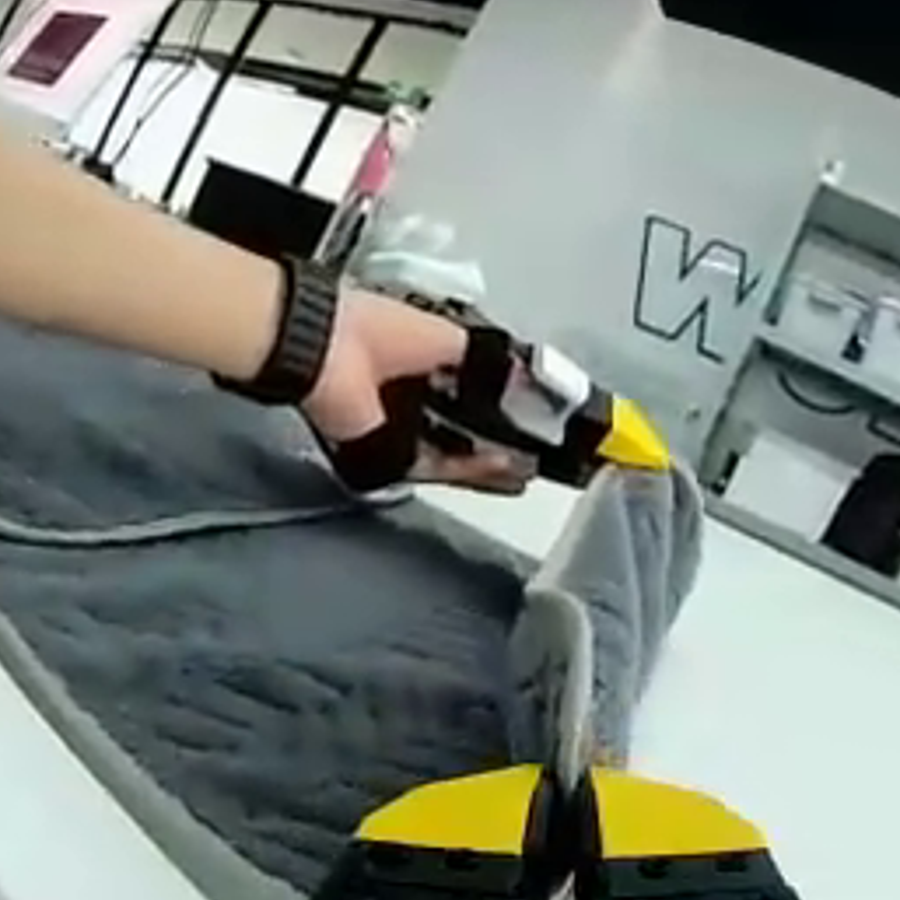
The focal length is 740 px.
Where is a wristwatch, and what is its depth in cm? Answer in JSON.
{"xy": [295, 362], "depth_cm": 27.6}
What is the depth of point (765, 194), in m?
2.832
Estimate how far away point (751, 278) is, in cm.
284.9
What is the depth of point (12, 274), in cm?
19.7
